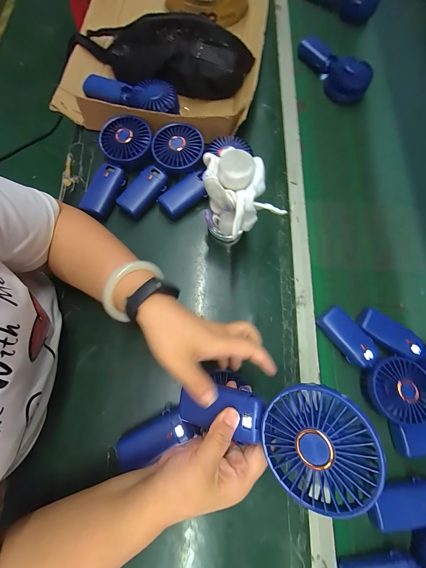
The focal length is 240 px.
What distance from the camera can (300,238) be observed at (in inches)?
16.74

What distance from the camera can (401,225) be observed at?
1.543ft

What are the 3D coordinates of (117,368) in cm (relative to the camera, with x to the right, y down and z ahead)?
(-13.9, 12.3, 34.6)

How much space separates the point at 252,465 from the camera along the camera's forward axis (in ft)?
0.702

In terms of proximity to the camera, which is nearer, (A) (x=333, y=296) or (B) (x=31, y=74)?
(A) (x=333, y=296)

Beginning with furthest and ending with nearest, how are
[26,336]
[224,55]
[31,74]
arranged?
[31,74] > [224,55] > [26,336]

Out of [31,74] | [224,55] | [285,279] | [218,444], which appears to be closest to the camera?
[218,444]

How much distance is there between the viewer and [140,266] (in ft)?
0.906

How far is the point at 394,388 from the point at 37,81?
198.1cm

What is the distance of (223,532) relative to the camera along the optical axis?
29.8 cm

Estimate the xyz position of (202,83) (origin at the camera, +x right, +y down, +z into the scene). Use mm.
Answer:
(-20, -367, 436)

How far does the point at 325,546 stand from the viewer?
0.305 metres

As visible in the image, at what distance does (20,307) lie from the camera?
22.7cm

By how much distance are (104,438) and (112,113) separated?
0.508m

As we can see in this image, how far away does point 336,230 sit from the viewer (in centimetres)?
43.8

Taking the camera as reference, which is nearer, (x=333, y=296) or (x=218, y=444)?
(x=218, y=444)

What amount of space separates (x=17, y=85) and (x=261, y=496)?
79.23 inches

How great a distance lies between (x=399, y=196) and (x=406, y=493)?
50.1cm

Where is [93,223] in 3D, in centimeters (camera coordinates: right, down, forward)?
(-15.8, -8.0, 31.4)

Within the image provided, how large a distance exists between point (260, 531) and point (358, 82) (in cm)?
78.8

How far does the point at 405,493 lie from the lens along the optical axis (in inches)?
12.27

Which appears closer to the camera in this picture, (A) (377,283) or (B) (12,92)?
(A) (377,283)

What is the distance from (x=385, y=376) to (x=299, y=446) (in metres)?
0.226
